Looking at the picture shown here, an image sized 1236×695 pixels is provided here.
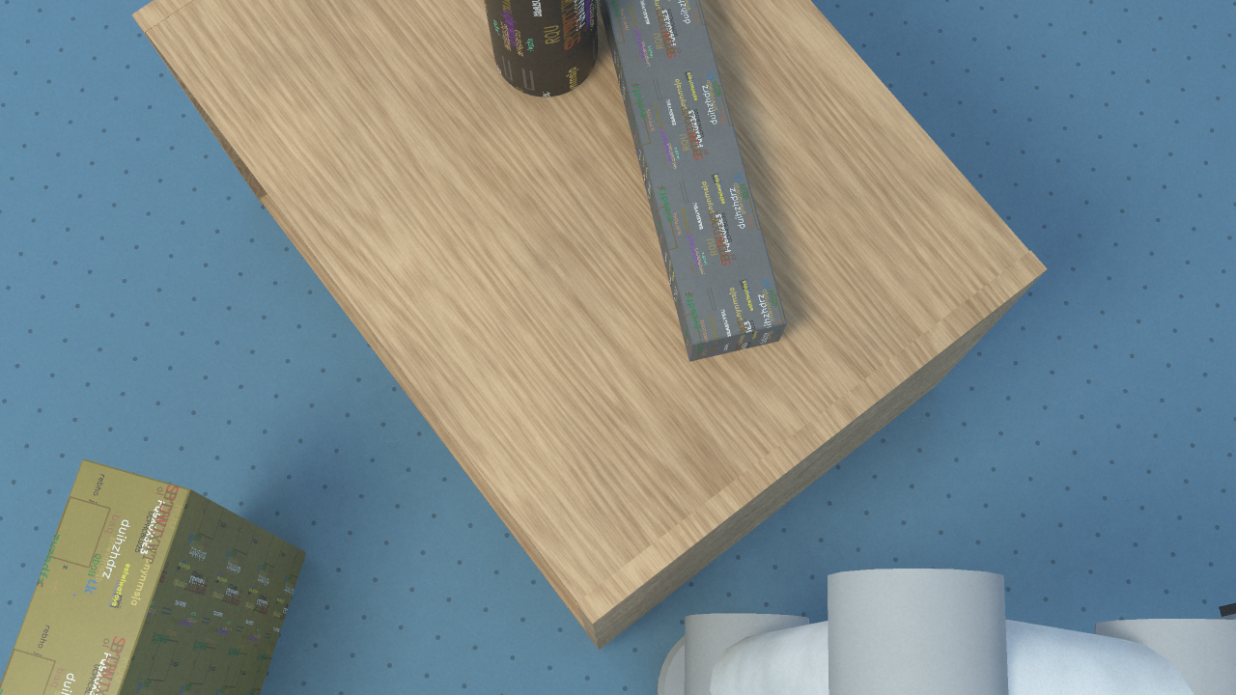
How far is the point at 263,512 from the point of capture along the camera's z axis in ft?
3.27

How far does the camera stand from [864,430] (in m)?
0.89

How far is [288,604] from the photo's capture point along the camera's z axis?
981 mm

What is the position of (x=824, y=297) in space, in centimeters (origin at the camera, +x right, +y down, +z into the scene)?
(10.1, -2.4, 75.2)

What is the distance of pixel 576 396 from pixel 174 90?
483mm

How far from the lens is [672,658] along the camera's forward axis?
0.94 meters

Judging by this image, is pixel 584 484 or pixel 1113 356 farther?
pixel 1113 356

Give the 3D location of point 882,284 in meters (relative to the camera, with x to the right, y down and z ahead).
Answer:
(0.130, -0.031, 0.754)

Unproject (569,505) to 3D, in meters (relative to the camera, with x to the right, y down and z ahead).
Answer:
(-0.023, 0.075, 0.728)

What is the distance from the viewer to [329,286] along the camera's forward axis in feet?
3.35

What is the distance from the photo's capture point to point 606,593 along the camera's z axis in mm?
717

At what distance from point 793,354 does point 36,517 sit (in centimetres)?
54.0

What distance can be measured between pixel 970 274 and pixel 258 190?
49.9 centimetres

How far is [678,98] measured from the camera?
73.8 centimetres

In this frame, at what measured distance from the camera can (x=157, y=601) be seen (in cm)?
71.8

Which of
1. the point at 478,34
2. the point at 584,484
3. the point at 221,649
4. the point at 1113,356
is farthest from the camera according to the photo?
the point at 1113,356

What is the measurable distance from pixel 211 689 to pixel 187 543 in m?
0.15

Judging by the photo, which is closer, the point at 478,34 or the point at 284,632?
the point at 478,34

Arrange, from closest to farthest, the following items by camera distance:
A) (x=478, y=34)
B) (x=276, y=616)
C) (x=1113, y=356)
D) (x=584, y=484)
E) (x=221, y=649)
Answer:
(x=584, y=484) → (x=478, y=34) → (x=221, y=649) → (x=276, y=616) → (x=1113, y=356)

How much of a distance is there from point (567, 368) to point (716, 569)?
29.4 centimetres

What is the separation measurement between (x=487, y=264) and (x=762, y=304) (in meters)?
0.14

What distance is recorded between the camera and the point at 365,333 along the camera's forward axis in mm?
1014

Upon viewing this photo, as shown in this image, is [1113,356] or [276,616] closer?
[276,616]
